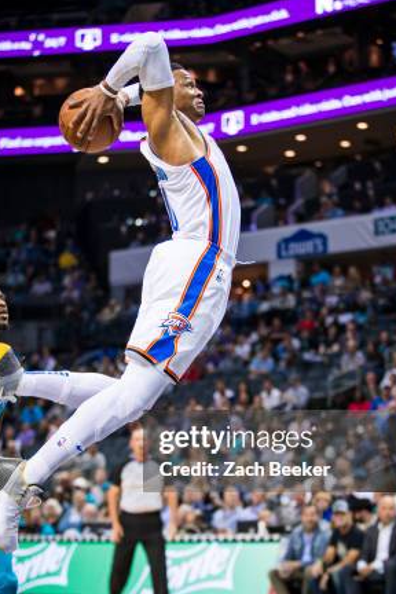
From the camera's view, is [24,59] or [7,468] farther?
[24,59]

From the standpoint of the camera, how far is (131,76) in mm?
5343

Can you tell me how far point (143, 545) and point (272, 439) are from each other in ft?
21.5

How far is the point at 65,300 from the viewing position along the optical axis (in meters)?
30.0

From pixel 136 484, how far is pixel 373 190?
14988 millimetres

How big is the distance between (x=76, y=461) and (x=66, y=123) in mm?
11296

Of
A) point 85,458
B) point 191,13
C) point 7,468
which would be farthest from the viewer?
point 191,13

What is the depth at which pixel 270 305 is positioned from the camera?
2507cm

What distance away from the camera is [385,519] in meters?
13.7

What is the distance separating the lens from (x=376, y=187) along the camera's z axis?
88.0 ft

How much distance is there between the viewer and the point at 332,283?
81.7 ft

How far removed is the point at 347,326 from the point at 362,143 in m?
9.71

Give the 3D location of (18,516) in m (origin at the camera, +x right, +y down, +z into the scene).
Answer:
(-0.83, 1.02, 5.49)

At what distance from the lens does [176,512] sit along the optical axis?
15.0 metres

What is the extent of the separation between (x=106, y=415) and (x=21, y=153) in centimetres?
2824

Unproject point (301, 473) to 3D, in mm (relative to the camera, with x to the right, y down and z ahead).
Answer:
(647, 1102, 7377)

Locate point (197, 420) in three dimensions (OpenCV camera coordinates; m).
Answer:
(0.00, 0.81, 7.80)

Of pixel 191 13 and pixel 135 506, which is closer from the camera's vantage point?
pixel 135 506

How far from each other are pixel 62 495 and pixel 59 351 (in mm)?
11102

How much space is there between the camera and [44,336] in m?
29.4

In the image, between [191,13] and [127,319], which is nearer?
[127,319]

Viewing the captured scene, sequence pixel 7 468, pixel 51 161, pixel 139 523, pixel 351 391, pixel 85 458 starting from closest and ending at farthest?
pixel 7 468 → pixel 139 523 → pixel 85 458 → pixel 351 391 → pixel 51 161

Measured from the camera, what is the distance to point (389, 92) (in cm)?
2696
